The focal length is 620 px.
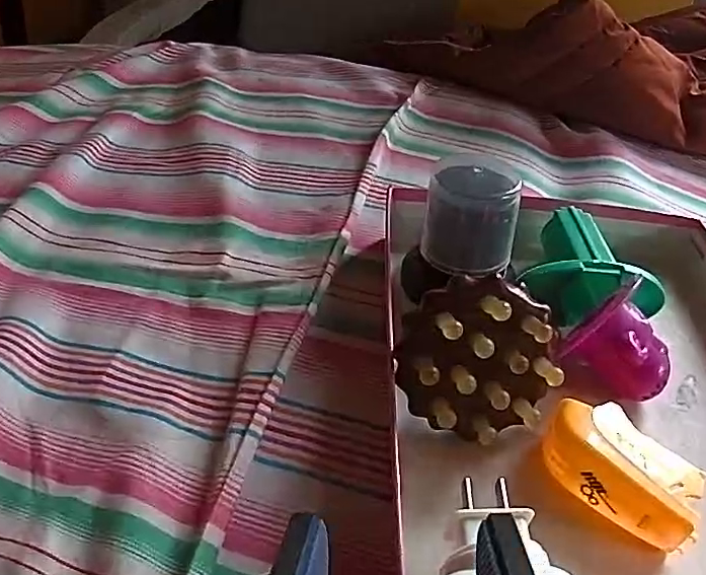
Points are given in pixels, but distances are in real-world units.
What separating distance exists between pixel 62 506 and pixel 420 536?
0.443 feet

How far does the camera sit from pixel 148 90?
493 mm

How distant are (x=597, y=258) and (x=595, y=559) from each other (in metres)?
0.140

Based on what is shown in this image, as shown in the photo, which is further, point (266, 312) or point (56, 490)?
point (266, 312)

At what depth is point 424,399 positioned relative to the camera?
22.5 centimetres

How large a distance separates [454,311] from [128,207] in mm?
233

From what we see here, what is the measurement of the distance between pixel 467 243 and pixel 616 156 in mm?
226

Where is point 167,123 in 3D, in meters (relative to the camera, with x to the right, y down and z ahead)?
(-0.139, -0.125, 0.443)

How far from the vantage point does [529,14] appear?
932mm

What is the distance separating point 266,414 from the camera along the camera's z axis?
235 mm

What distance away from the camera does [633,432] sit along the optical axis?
211mm

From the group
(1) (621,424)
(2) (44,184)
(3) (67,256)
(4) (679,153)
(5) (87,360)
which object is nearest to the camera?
(1) (621,424)

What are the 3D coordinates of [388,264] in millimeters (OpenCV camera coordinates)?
(16, -11, 286)

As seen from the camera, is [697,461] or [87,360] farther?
[87,360]

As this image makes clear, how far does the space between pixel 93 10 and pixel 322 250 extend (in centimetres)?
133.3

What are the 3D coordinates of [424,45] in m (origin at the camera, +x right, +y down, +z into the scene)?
(0.060, -0.217, 0.524)

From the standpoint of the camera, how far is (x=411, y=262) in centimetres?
30.2

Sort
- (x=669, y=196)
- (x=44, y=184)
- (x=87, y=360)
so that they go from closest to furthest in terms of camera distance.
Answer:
1. (x=87, y=360)
2. (x=44, y=184)
3. (x=669, y=196)

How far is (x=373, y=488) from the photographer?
22.3 cm

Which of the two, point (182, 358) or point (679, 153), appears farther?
point (679, 153)

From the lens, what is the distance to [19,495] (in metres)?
0.212

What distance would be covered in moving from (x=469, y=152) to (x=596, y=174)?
9.2 centimetres

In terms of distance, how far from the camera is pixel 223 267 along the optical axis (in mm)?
313
